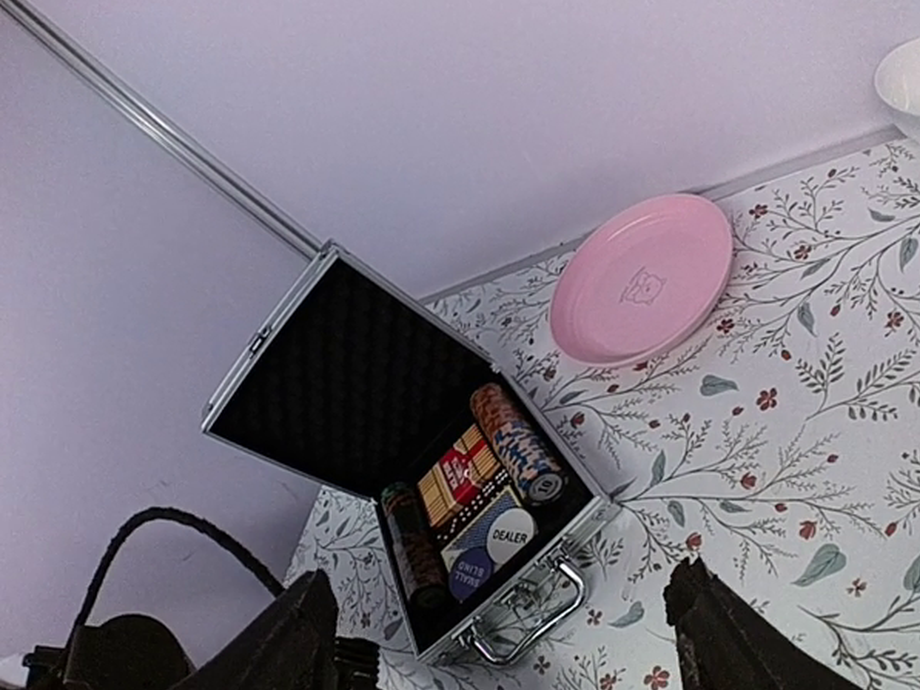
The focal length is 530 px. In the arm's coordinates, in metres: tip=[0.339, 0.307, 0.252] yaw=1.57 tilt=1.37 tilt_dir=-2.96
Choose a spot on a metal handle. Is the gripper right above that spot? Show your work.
Metal handle: pixel (473, 636)
Spot straight below the gripper: (799, 673)
Offset right in the picture ~ -0.219 m
Offset up in the picture ~ 0.081 m
Picture right, in the arm's axes = (cos(yaw), sin(yaw)) = (cos(1.57), sin(1.57)) = (0.001, 1.000)
Picture up, in the arm's axes = (-sin(yaw), cos(yaw)) = (-1.000, 0.001)
Move = offset right * picture right + offset up * picture up = -0.219 * (0.001, 1.000) + 0.081 * (-1.000, 0.001) = (-0.081, -0.219) m
New position = tip + move = (0.339, 0.307) + (-0.081, -0.219) = (0.258, 0.088) m
Length of the move = sqrt((-0.081)**2 + (-0.219)**2) = 0.233 m
Lined up (within 0.02 m)? 0.233 >= 0.02, so no
